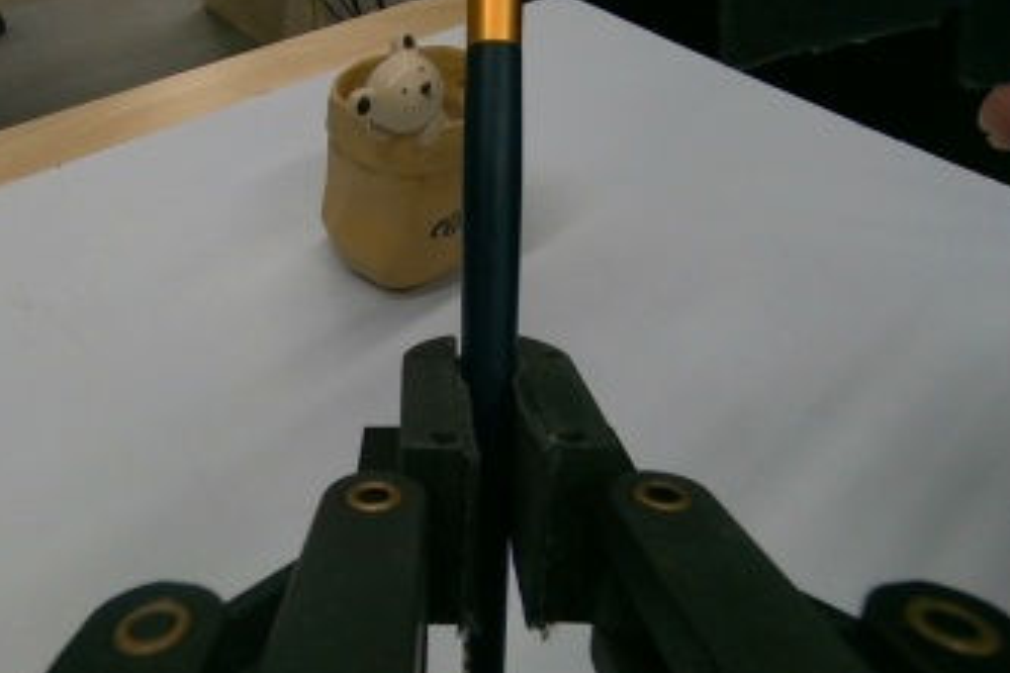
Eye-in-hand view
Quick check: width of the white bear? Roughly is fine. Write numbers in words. thirty-one millimetres
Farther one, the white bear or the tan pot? the tan pot
